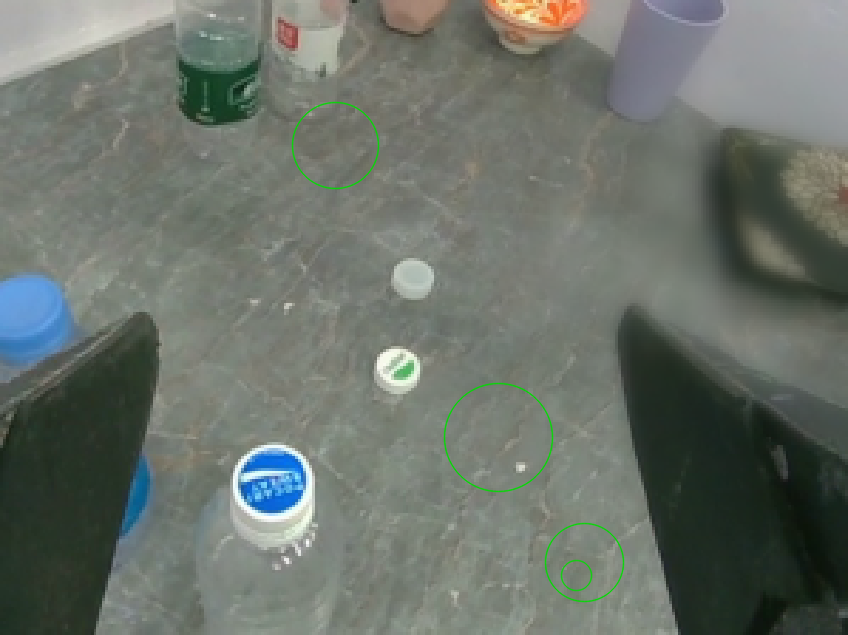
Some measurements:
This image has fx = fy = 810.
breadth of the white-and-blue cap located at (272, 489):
0.030 meters
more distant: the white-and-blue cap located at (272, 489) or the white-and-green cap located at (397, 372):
The white-and-green cap
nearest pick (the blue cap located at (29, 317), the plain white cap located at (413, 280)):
The blue cap
